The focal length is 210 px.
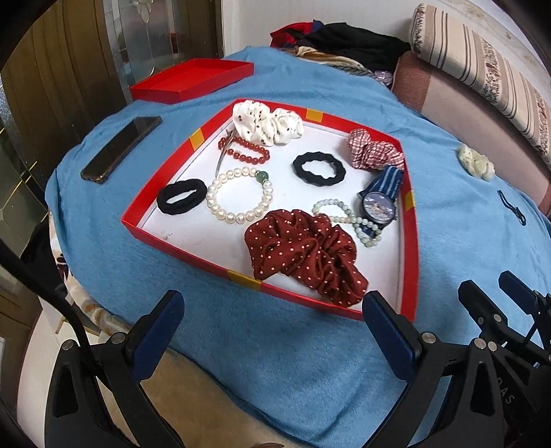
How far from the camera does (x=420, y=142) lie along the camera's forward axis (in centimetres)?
31.9

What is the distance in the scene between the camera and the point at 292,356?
138mm

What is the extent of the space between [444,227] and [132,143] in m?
0.466

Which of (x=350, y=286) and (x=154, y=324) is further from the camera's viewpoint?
(x=350, y=286)

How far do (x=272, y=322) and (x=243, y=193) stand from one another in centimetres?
12.4

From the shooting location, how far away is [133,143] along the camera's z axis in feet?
0.830

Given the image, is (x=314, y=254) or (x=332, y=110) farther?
(x=332, y=110)

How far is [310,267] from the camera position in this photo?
0.138 metres

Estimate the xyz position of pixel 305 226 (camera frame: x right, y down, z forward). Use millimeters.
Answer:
(24, -3, 161)

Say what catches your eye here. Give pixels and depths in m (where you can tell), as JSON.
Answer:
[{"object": "dotted maroon scrunchie", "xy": [303, 257], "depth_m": 0.139}, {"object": "red tray", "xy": [411, 261], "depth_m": 0.164}, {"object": "pearl bracelet", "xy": [238, 194]}]

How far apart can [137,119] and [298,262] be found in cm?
38.3

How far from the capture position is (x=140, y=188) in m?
0.215

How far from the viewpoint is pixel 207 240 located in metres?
0.179

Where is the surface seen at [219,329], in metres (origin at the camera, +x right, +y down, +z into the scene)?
(-0.042, 0.077, 0.147)

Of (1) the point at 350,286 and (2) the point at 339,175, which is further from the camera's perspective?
(2) the point at 339,175

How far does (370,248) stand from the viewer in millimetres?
186

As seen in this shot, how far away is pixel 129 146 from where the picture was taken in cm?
24.9

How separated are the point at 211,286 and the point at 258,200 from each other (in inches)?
3.64
